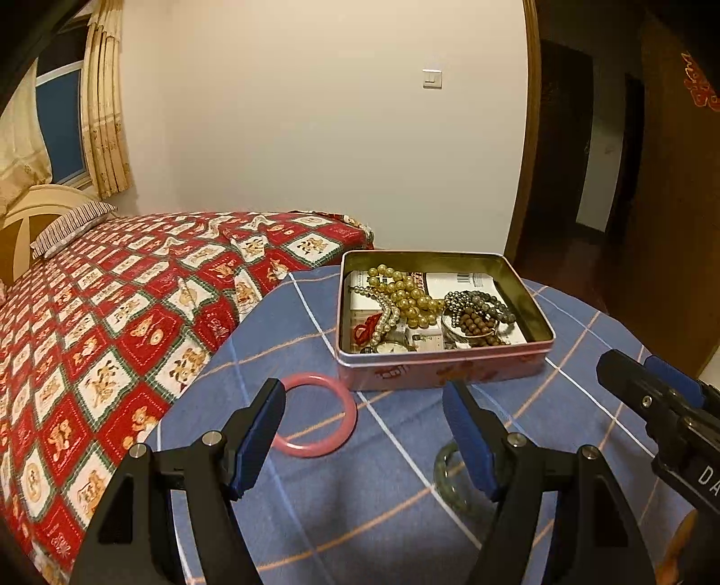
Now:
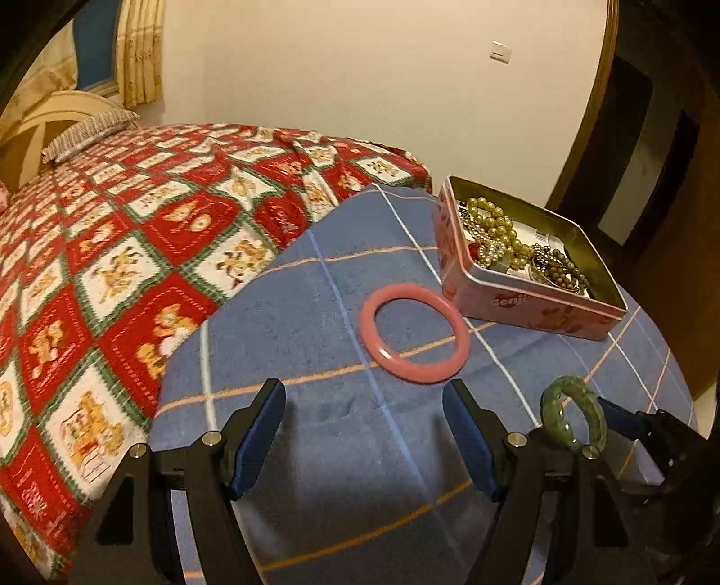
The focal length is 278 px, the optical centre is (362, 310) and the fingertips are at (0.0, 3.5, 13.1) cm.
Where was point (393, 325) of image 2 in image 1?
[291, 410]
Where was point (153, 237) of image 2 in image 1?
[124, 352]
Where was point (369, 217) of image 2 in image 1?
[280, 311]
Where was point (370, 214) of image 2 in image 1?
[281, 308]
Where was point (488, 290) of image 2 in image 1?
[367, 369]
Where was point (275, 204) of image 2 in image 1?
[209, 311]
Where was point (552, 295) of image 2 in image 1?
[439, 357]
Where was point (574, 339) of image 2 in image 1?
[494, 384]
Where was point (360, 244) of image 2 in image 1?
[267, 342]
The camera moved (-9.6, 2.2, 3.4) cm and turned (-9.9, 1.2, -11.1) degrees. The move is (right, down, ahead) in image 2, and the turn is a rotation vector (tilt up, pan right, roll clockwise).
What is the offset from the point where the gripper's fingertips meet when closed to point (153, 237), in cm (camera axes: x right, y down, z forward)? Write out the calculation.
Same point in image 1: (124, 352)
Lens distortion: too large to triangulate
Estimated depth ≈ 20.1 cm
Right of the camera ≈ -19.8 cm
Down from the camera ≈ -6.9 cm
From the fingertips = (right, down, depth) - fingertips = (-19.8, -6.9, 20.1) - (0.0, 3.5, 13.1) = (-19.8, -10.4, 7.0) cm
Is that point where the fingertips would close? no
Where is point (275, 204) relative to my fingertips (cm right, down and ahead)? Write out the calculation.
Same point in image 1: (209, 311)
Lens distortion: too large to triangulate
Estimated depth ≈ 26.0 cm
Right of the camera ≈ -9.0 cm
Down from the camera ≈ -10.9 cm
From the fingertips = (right, down, depth) - fingertips = (-9.0, -10.9, 26.0) - (0.0, 3.5, 13.1) = (-9.0, -14.4, 12.9) cm
Is that point where the fingertips would close? no
